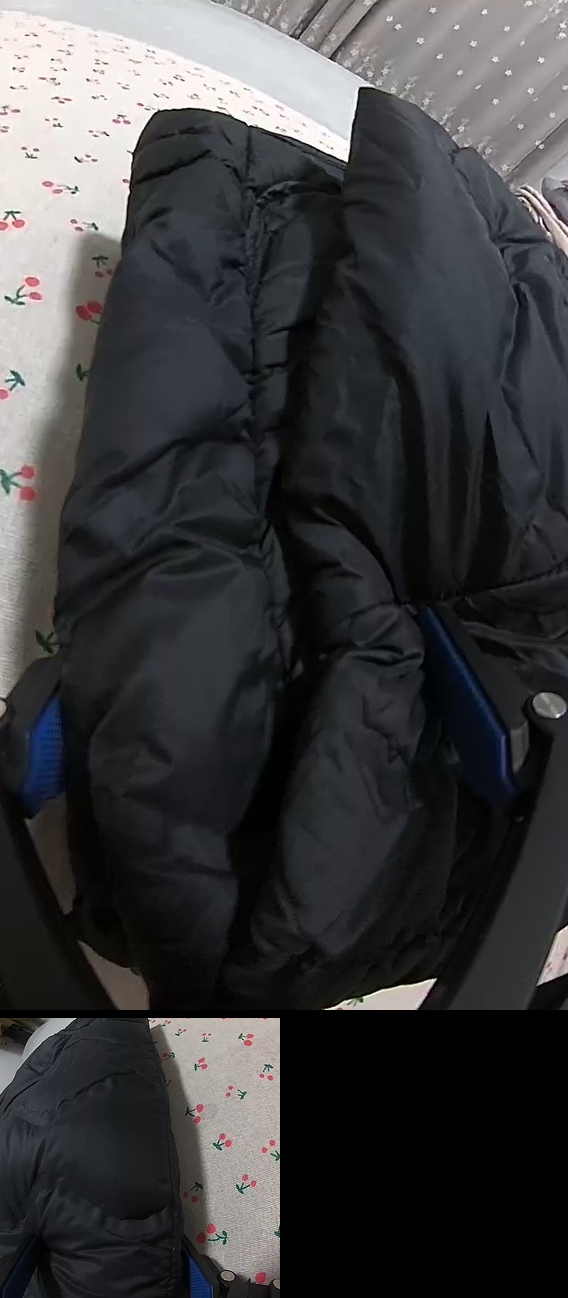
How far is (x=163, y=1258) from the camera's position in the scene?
0.255ft

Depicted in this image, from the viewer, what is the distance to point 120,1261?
0.074m

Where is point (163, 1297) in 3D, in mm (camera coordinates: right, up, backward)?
(13, -61, -73)

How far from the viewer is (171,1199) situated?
0.088 meters

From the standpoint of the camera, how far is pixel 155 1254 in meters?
0.078

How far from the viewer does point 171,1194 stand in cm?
8.9

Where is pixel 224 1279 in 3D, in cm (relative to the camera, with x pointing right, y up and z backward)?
(3.8, -4.9, -6.7)

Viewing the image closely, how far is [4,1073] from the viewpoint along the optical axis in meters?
1.468

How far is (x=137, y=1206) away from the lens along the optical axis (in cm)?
8.5

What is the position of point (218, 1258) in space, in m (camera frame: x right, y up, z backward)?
(0.046, -0.054, -0.096)

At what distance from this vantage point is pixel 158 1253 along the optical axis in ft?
0.257

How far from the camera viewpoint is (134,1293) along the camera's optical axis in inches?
2.80
